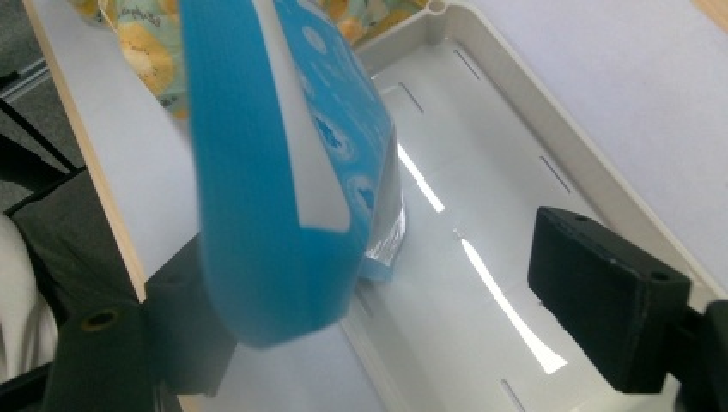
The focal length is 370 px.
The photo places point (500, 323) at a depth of 0.26 m.
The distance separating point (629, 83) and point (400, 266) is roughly 0.23 m.
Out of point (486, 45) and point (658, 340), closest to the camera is point (658, 340).
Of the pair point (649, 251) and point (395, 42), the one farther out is point (395, 42).
